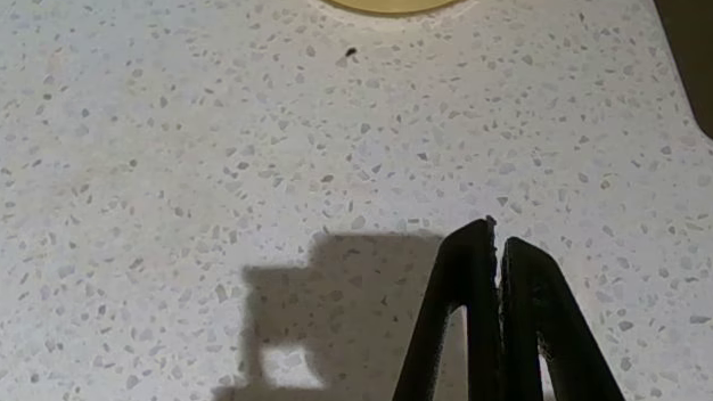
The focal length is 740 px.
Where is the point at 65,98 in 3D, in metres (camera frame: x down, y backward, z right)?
(-0.039, -0.301, -0.111)

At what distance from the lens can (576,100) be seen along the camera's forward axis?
0.936ft

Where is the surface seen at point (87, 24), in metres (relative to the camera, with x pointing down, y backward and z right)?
(-0.069, -0.314, -0.107)

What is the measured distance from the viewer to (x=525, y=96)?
0.943 feet

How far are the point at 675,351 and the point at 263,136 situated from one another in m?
0.170

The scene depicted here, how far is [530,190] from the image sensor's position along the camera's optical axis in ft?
0.890

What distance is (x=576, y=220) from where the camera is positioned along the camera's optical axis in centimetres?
26.6

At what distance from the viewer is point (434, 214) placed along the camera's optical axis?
0.887 ft

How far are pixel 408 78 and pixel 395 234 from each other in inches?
2.56

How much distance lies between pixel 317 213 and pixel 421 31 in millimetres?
87

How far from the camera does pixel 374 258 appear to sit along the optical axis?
26.6 cm

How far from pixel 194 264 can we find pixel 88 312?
0.040m

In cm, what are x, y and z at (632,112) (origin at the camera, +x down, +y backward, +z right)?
(-3.4, -28.2, 10.7)

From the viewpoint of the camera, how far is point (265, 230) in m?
0.273

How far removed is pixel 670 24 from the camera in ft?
0.976

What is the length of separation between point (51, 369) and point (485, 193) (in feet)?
0.539

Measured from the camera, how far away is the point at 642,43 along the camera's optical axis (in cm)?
29.4

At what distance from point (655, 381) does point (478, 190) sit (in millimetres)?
92
